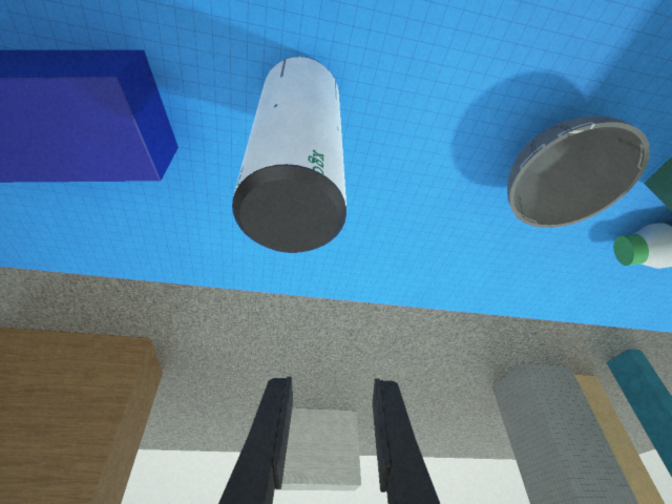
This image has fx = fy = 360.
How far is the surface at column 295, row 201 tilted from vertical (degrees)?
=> 90
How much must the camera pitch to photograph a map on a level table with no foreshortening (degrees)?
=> 47
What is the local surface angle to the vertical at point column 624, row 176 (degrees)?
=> 13
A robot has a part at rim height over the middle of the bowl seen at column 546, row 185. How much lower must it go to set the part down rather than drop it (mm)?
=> 40
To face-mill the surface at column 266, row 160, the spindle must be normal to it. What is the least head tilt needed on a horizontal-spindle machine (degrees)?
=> 0
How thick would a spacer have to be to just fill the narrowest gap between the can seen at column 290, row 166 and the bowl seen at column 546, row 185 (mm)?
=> 134
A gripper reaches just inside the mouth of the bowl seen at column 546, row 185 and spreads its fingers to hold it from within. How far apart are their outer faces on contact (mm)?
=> 87
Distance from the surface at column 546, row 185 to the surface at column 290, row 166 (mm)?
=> 257
